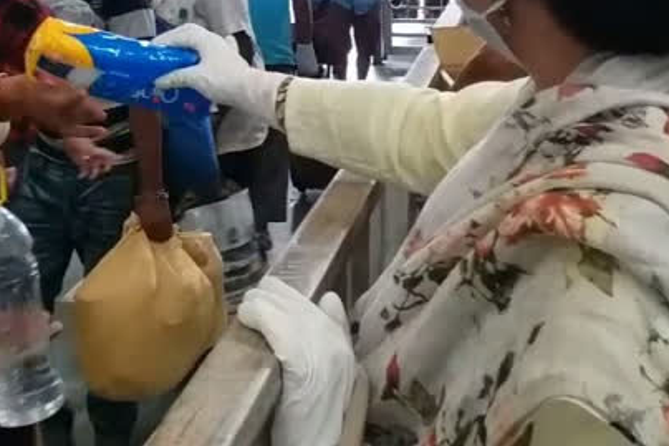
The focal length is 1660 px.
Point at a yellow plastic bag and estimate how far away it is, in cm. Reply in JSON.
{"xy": [148, 314], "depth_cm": 235.4}
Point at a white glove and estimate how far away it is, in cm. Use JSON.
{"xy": [222, 73], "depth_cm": 211.5}
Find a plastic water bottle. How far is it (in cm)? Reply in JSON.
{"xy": [9, 314], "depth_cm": 231.1}
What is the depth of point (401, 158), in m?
2.076
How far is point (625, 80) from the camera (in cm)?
162.5
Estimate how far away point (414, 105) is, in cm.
209.6
